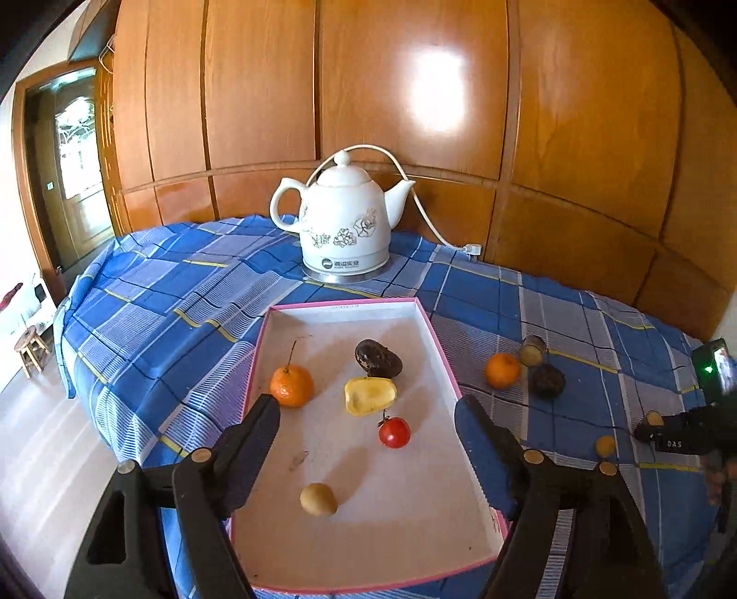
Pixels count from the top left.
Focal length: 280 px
Q: How far back from the lens is the spot at (345, 79)? Give it in centimetres. Round it.
A: 41
Q: If I'm looking through this camera, how far away is the spot at (581, 361)? Give it in centimetres. Round it.
A: 31
Q: I need the depth offset of the spot at (326, 112) relative to the spot at (512, 331), please. Give it in centimetres. Round it.
A: 11
Q: Estimate the camera's range to the spot at (372, 135). Give it in centimetres. Round it.
A: 47
Q: How far into the scene is the spot at (446, 280), counting from the camera? Give it in centimetres. Round it.
A: 45
